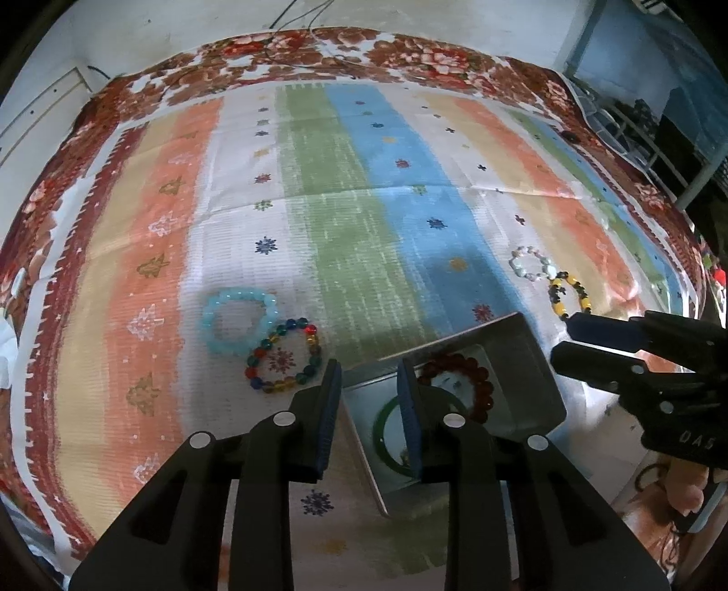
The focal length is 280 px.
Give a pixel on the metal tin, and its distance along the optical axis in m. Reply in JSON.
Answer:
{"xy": [533, 346], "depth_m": 0.179}

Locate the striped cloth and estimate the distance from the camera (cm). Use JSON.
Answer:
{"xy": [355, 218], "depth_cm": 30.4}

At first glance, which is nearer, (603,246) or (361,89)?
(603,246)

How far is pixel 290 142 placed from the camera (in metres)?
0.362

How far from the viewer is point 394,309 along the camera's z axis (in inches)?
10.20

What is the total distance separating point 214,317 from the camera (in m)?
0.224

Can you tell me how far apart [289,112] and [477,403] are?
53.0cm

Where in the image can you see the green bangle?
[387,423]

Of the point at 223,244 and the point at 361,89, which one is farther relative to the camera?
the point at 361,89

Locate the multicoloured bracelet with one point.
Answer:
[282, 357]

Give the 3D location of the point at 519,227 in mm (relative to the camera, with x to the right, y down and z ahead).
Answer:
(211, -102, 344)

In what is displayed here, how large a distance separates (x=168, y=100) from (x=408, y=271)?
0.750 m

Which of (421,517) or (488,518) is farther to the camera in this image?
(421,517)

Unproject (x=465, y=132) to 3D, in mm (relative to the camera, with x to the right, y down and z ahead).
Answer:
(192, -337, 463)

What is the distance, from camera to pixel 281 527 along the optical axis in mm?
41

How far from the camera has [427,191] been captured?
34.4 cm

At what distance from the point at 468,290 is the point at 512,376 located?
0.104 m

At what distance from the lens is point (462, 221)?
32.8cm

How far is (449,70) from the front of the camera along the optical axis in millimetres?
677

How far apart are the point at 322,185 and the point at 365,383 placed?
0.240m

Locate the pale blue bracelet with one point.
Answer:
(239, 321)

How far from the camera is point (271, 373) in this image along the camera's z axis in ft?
0.697
